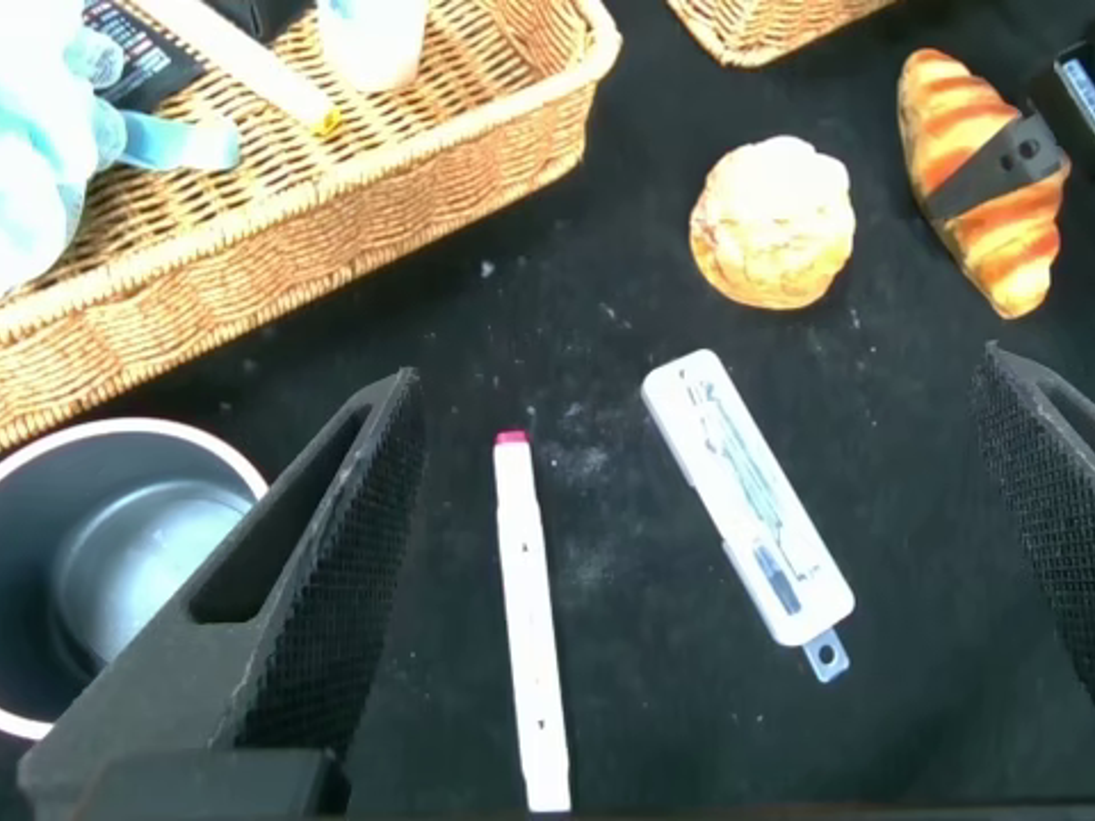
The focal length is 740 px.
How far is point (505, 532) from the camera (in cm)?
27.5
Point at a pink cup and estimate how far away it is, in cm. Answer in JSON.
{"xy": [83, 559], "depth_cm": 24.5}
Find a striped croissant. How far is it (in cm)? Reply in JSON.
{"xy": [1018, 233], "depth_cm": 36.8}
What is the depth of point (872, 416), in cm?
34.6
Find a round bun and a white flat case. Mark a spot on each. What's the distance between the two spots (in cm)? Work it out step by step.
Round bun: at (772, 224), depth ≈ 31.3 cm
White flat case: at (749, 491), depth ≈ 30.5 cm
Gap in the image plane ≈ 11.3 cm
Depth gap = 31.3 − 30.5 = 0.8 cm
Total distance = √(gap in the image plane² + depth gap²) = √(11.3² + 0.8²) = 11.3 cm
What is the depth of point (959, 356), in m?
0.371
